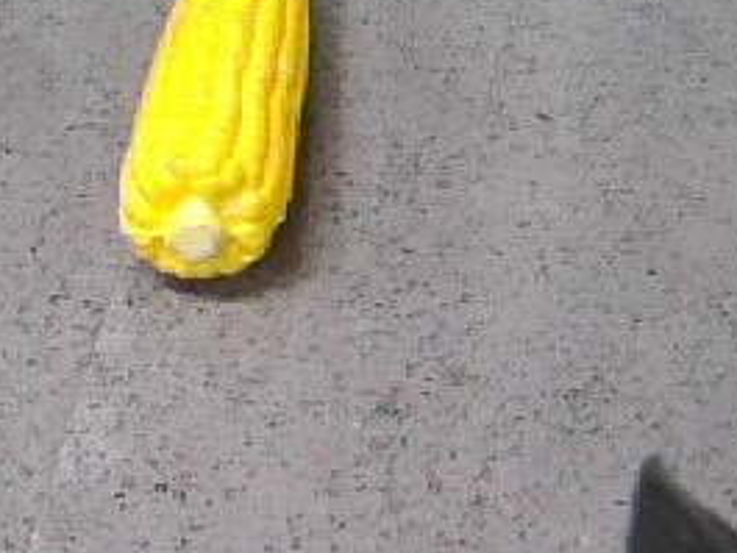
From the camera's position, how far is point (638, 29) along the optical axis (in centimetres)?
48.7

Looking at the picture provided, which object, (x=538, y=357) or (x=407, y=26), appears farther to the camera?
(x=407, y=26)

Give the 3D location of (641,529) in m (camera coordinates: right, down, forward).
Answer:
(0.022, 0.020, 0.113)

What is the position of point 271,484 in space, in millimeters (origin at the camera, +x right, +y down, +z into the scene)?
(-25, 53, 347)

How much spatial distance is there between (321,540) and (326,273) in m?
0.091

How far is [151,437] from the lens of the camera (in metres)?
0.356

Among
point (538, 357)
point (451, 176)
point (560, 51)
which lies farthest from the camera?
point (560, 51)

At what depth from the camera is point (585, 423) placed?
1.196ft

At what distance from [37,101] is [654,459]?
233 millimetres

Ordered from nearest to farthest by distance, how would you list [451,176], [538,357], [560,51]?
1. [538,357]
2. [451,176]
3. [560,51]

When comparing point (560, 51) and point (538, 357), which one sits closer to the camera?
point (538, 357)

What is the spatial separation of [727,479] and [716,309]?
0.058m

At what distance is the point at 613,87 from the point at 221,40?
5.49 inches

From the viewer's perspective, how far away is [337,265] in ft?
1.324

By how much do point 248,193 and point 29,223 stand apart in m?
0.084

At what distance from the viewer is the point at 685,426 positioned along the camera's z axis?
1.197ft

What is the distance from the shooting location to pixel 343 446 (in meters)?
0.357

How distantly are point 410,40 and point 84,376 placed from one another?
18.2 cm

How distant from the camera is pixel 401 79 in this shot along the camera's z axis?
0.466 m

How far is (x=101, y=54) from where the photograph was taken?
1.553 ft

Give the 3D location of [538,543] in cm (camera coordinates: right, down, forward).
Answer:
(4.0, 6.4, 33.8)

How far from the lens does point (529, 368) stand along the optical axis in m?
0.377
